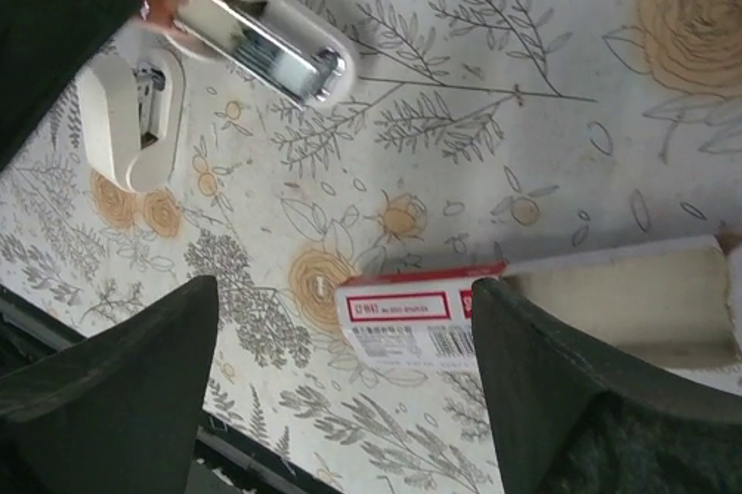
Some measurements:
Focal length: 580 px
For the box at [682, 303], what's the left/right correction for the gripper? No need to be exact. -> About 0.10 meters right.
